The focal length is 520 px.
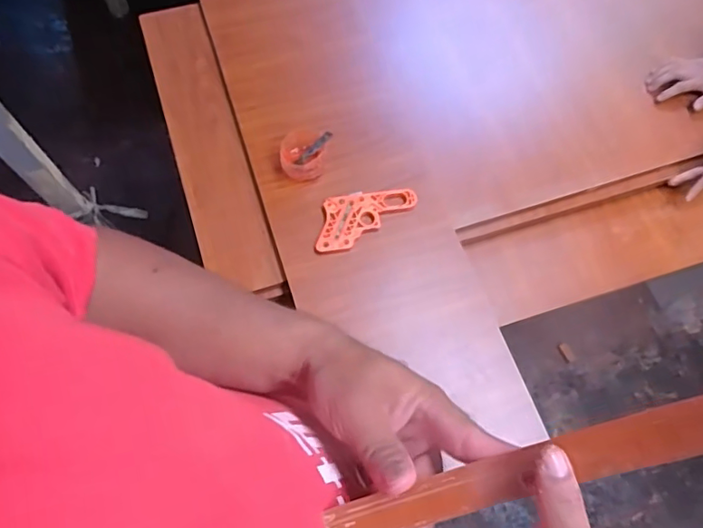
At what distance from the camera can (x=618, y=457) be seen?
0.227 m

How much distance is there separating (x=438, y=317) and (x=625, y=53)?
28.50 inches

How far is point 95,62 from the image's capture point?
1.802 m

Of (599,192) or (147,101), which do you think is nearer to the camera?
(599,192)

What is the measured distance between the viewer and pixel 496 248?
0.949 metres

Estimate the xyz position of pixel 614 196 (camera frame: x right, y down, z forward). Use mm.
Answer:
(502, -129, 998)

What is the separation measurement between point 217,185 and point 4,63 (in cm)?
138.7

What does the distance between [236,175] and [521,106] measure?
587 millimetres

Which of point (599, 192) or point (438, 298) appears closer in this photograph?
point (438, 298)

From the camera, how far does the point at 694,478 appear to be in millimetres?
1320

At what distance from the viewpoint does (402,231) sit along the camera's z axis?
87.8cm

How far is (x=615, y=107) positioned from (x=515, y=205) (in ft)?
1.071

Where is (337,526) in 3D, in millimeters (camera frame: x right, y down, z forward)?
(-7, 138, 275)

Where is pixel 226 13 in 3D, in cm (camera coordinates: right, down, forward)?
(-25.2, -50.7, 106.1)

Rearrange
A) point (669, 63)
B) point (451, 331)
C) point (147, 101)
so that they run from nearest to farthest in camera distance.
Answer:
point (451, 331) < point (669, 63) < point (147, 101)

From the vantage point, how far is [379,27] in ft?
3.555

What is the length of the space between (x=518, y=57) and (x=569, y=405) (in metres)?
0.887

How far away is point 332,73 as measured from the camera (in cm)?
101.6

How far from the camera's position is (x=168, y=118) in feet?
3.276

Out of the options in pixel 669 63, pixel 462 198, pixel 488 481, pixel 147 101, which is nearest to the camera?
pixel 488 481

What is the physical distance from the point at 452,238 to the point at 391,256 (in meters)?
0.107

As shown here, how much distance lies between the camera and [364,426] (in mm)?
291

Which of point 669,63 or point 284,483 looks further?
point 669,63
